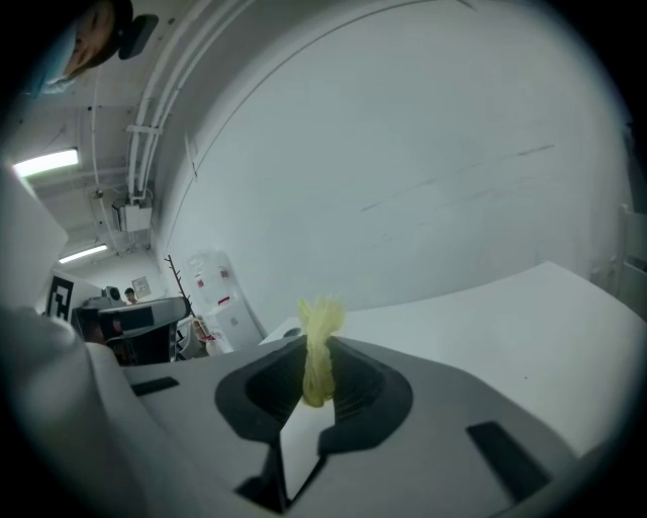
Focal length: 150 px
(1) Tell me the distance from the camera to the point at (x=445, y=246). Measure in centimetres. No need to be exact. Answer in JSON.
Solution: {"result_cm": 49}
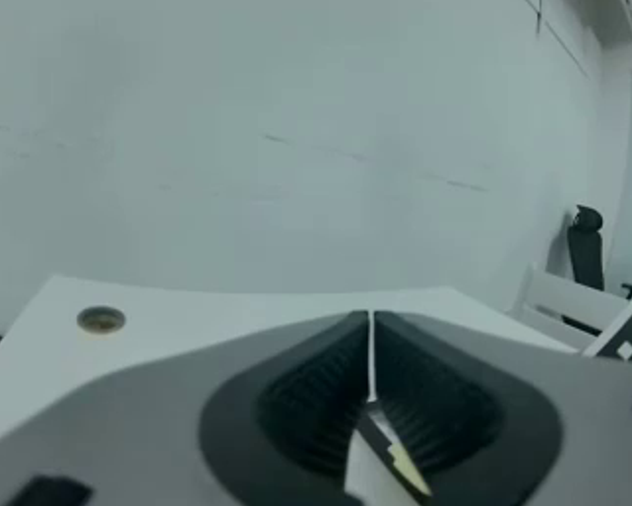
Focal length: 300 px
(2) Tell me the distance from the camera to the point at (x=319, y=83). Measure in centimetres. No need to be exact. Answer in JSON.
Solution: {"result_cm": 73}
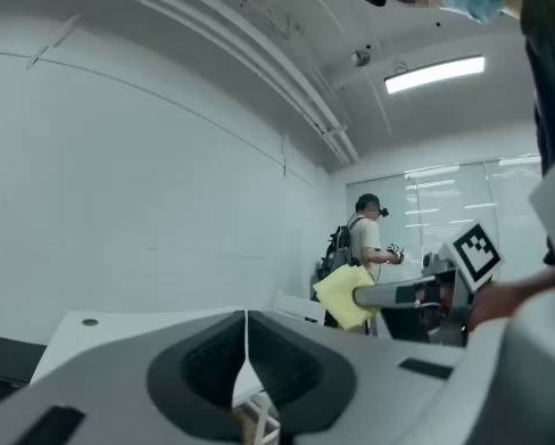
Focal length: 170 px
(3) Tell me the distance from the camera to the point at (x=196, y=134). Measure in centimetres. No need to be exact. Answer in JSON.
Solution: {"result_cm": 116}
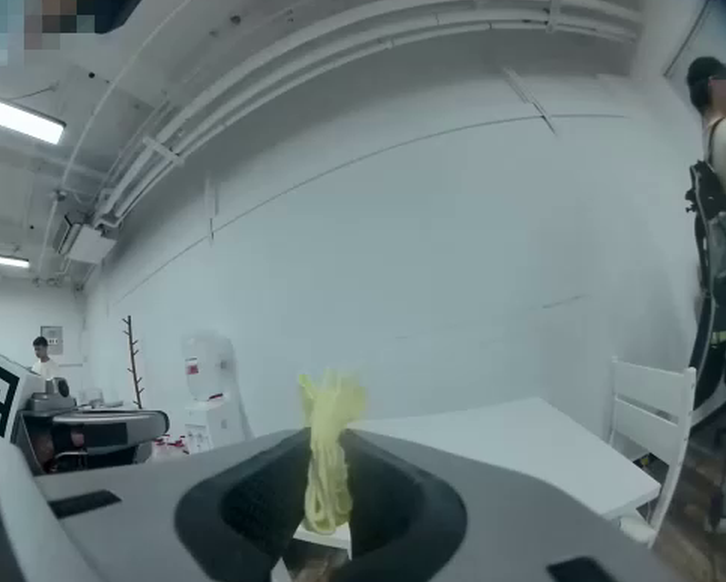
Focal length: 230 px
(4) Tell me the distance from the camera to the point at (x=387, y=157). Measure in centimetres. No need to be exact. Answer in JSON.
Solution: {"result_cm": 130}
